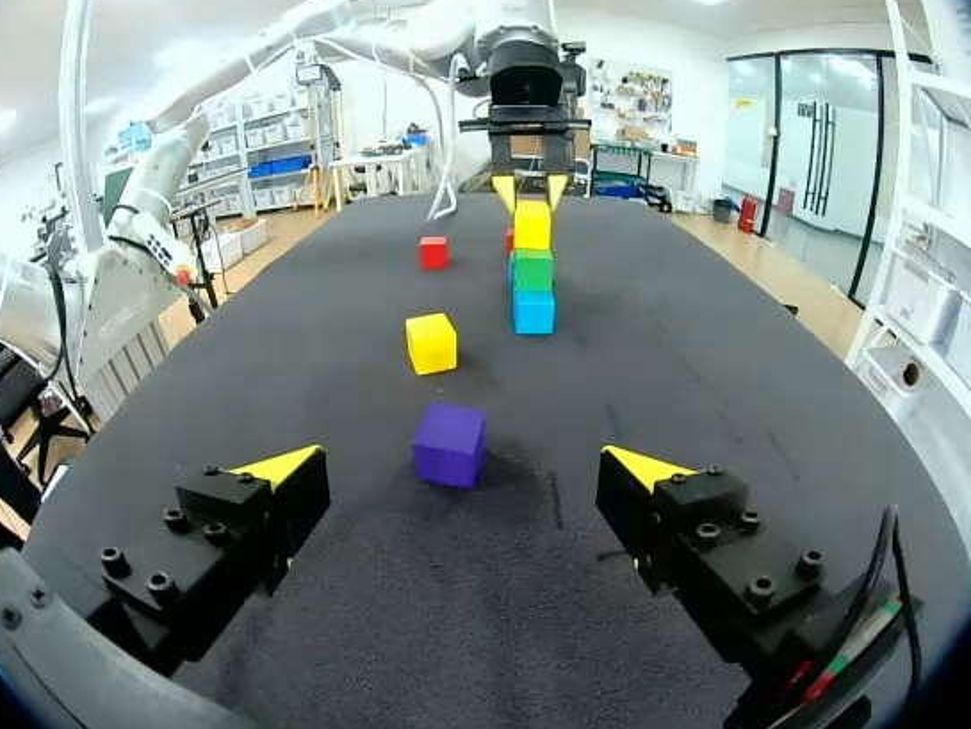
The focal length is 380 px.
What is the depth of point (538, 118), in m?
0.33
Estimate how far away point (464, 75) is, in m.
0.35
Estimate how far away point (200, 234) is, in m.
1.26
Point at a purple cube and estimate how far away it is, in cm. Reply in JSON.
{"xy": [446, 444], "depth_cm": 16.8}
